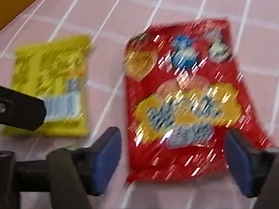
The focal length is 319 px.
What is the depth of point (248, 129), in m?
0.184
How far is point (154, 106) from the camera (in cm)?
19.3
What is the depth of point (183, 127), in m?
0.185
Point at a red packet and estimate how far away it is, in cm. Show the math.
Location: (187, 95)
Edge pixels: (126, 108), (248, 94)
Span in the image = √((248 − 126)² + (108 − 94)²) = 123 px
True span ≈ 7.8 cm
Distance from the camera = focal length × true span ÷ span in the image = 319 × 7.8 ÷ 123 = 20.2 cm
